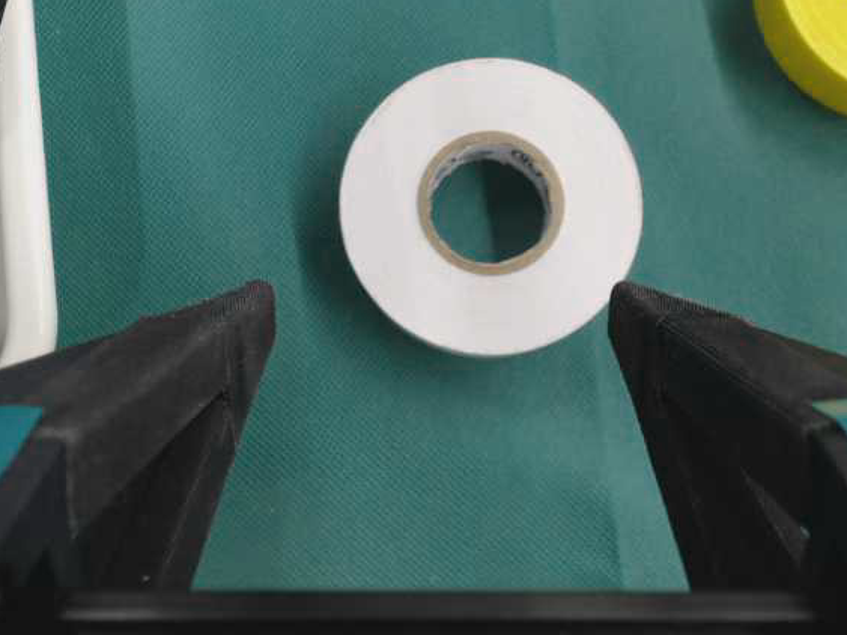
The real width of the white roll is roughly 7 cm.
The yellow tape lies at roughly 25 cm from the camera.
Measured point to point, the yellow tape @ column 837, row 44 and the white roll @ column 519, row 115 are 8 cm apart.
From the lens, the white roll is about 24 cm away.
